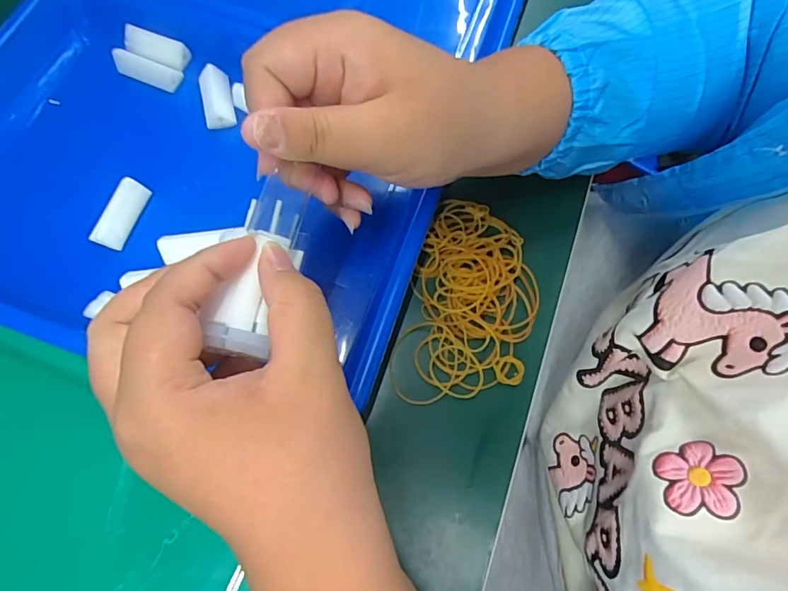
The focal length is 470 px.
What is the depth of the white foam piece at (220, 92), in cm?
33.6
